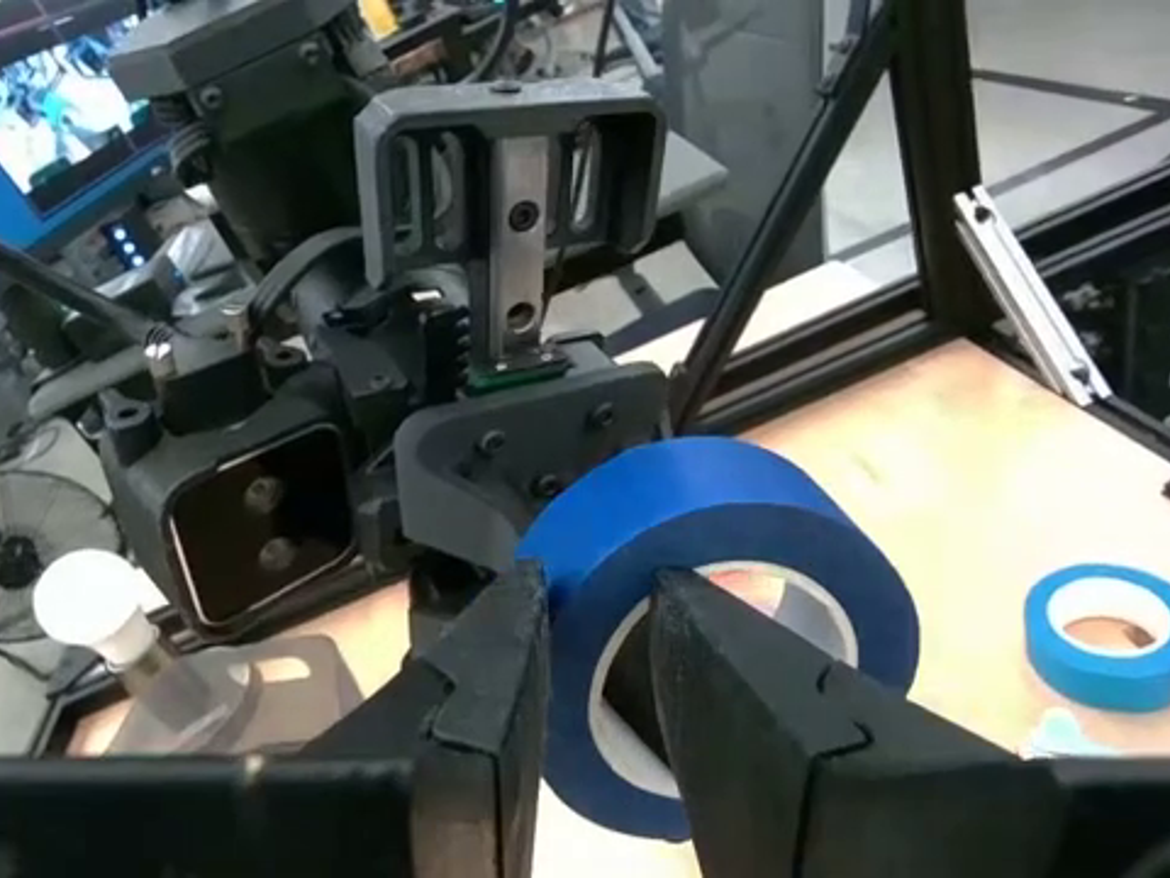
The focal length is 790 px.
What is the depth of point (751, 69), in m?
1.100
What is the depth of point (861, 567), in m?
0.110
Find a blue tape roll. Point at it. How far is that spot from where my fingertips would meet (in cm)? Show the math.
Where the fingertips would meet: at (593, 585), depth ≈ 11.0 cm
Blue tape roll: at (1134, 681), depth ≈ 31.2 cm
Ahead = object depth - fingertip depth = 31.2 - 11.0 = 20.2 cm
Right of the fingertips ≈ 23.5 cm
Down from the fingertips ≈ 7.5 cm
Total distance = √(ahead² + right² + down²) = √(20.2² + 23.5² + 7.5²) = 31.9 cm
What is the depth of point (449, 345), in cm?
16.4
